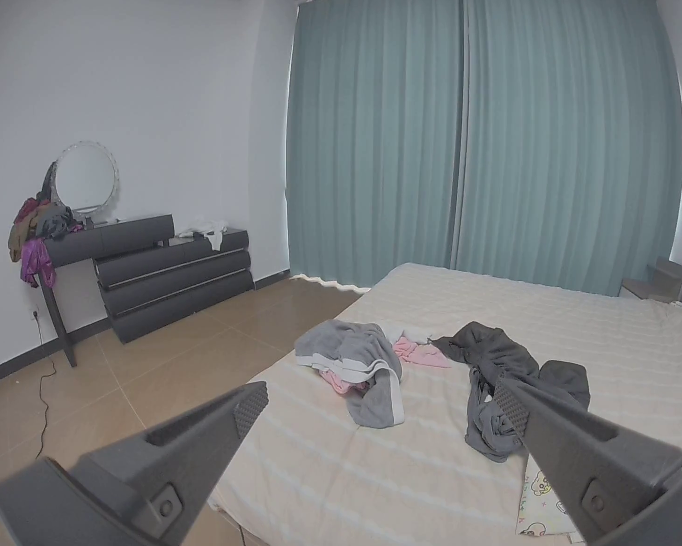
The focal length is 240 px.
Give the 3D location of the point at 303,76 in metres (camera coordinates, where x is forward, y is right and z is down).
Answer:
(1.897, -0.417, -1.833)

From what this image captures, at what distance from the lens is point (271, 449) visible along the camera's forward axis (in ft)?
1.30

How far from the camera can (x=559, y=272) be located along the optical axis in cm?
129.2

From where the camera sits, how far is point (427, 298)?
3.381 ft

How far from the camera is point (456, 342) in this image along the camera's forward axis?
674mm

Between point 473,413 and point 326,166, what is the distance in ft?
6.88

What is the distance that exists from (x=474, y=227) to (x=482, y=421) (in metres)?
1.53

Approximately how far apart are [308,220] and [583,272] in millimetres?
2343

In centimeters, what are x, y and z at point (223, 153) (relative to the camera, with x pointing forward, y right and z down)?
(194.6, -107.4, -103.8)

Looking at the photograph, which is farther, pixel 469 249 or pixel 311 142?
pixel 311 142

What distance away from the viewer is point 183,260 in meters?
1.63

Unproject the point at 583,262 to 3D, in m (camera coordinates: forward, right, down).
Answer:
(1.177, 1.670, -0.064)

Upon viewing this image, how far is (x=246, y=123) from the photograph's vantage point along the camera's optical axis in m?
1.79

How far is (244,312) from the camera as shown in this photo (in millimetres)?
1816

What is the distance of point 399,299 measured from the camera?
1031mm

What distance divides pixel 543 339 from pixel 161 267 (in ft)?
7.00

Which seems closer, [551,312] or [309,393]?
[309,393]

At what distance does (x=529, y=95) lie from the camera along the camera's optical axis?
1.07 metres

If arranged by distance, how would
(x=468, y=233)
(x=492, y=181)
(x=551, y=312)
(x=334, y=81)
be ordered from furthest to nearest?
(x=334, y=81) > (x=468, y=233) > (x=492, y=181) > (x=551, y=312)

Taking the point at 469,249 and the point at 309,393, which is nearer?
the point at 309,393

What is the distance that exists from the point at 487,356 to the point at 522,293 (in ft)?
2.70

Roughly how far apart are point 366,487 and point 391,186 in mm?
1847

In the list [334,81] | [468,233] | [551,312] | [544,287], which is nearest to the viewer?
[551,312]
